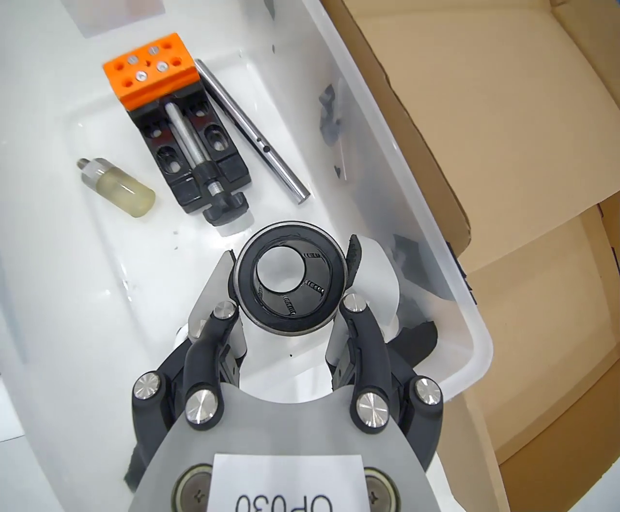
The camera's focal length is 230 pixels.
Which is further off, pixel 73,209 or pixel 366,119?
Pixel 73,209
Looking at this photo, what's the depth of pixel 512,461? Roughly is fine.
0.20 m
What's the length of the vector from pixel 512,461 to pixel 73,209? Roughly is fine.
0.45 m
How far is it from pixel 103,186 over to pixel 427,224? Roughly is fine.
0.21 m
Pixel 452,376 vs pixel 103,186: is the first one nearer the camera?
Yes
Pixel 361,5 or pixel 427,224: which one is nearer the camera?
Pixel 427,224
